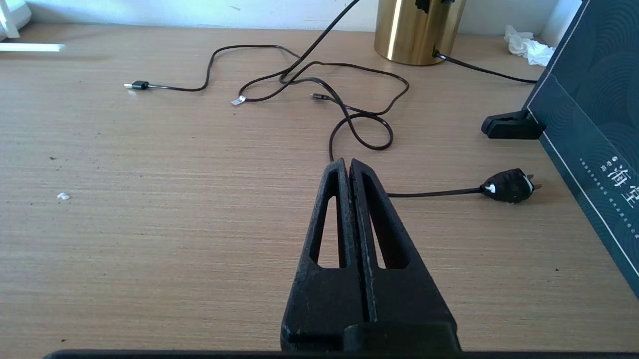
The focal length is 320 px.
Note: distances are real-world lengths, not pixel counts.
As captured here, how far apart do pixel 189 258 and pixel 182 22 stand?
46.6 cm

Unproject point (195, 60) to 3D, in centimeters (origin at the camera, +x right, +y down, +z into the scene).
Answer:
(-18.7, -18.3, 48.7)

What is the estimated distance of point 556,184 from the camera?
330 mm

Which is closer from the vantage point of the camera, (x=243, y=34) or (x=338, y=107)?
(x=338, y=107)

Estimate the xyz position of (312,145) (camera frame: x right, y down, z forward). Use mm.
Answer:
(-7, -39, 360)

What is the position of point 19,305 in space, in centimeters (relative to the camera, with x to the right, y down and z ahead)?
(-22.2, 9.4, 23.7)

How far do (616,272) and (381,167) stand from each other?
0.219 metres

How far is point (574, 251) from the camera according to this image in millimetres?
277

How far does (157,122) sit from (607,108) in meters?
0.466

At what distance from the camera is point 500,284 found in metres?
0.254

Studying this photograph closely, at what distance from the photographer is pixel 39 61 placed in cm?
47.7

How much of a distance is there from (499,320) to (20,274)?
1.223ft

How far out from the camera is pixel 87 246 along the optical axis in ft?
0.891

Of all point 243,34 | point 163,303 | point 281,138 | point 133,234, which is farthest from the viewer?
point 243,34

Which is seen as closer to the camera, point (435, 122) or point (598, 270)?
point (598, 270)

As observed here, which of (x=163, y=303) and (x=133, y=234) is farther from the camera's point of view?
(x=133, y=234)

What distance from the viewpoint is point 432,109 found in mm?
408

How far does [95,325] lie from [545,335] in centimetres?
32.4

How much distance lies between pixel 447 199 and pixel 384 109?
149 millimetres

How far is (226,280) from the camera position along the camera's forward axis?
9.90 inches

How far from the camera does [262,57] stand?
0.494 m

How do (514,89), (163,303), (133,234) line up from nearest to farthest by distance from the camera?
(163,303) < (133,234) < (514,89)

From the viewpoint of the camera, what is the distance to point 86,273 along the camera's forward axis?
255mm
